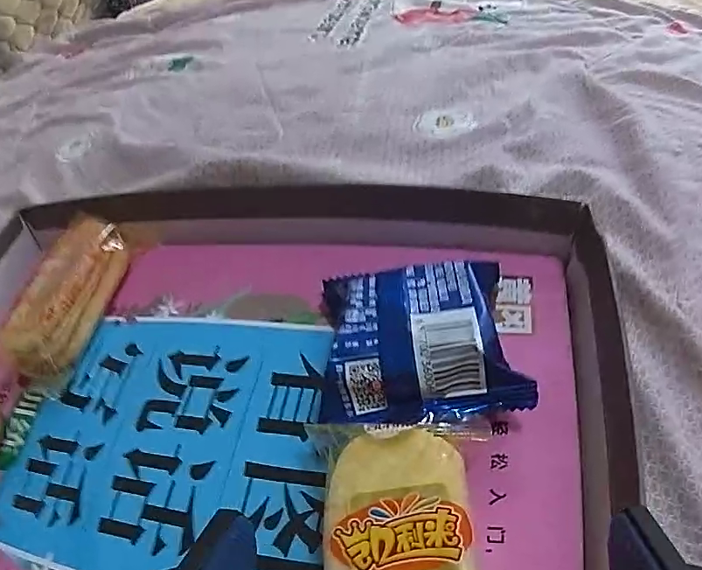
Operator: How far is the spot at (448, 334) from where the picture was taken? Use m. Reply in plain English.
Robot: The camera sees the spot at (448, 334) at a depth of 0.170 meters.
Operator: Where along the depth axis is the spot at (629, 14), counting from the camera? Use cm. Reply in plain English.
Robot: The camera is separated from the spot at (629, 14) by 51.6 centimeters.
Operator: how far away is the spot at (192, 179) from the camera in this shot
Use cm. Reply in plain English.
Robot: The distance between the lens and the spot at (192, 179) is 29.3 centimeters.
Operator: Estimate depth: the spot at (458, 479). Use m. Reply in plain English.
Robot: The spot at (458, 479) lies at roughly 0.134 meters from the camera.
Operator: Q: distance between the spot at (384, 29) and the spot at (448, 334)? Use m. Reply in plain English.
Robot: Straight-line distance, the spot at (384, 29) to the spot at (448, 334): 0.389 meters.
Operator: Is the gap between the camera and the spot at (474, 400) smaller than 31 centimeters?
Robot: yep
